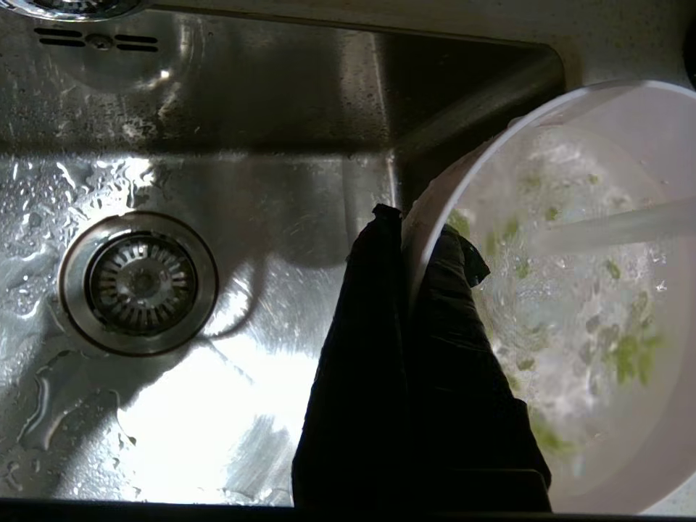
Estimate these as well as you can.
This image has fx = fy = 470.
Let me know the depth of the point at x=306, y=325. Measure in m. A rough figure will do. Roughly 0.43 m.
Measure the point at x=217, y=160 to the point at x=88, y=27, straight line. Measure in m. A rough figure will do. About 0.19 m, straight-line.
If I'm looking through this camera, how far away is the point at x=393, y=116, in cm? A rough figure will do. Maybe 35 cm.
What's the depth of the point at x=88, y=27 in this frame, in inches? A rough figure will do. Maybe 8 in.
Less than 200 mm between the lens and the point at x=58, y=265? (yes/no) No
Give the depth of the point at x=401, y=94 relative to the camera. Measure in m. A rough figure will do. Its depth is about 0.32 m.
